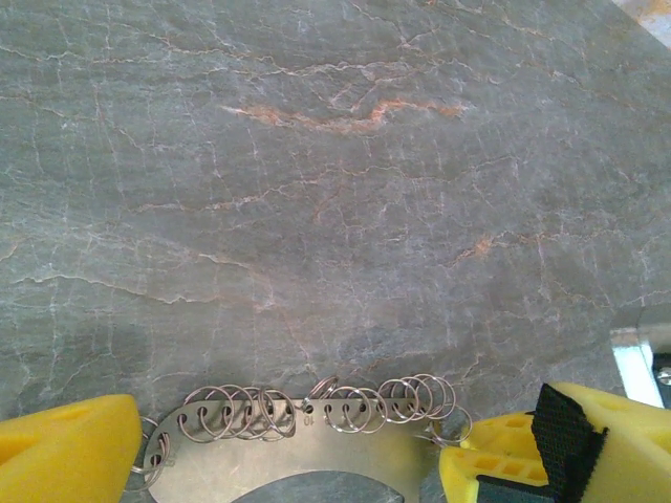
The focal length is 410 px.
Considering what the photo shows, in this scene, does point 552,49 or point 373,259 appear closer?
point 373,259

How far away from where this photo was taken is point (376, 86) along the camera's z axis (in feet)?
0.870

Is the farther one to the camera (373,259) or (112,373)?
(373,259)

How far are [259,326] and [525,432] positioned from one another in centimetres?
14.4

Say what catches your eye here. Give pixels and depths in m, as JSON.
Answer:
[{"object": "grey tabletop", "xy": [316, 157], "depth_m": 0.232}]

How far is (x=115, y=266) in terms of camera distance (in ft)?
0.572

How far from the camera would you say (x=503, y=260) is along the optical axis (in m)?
0.287

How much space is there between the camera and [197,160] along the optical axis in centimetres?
20.0

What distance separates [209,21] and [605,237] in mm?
350

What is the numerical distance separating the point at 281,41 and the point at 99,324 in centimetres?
18.0

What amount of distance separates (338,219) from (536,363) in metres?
0.174

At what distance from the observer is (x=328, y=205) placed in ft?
0.753

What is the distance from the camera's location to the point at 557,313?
303 mm

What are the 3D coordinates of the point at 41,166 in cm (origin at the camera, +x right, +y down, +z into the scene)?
(-12.0, -3.6, 16.9)

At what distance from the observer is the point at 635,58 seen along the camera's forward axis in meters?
0.458

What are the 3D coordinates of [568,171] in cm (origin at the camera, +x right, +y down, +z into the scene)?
(20.3, -6.9, 34.8)

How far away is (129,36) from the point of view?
197 mm

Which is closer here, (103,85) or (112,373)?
(112,373)
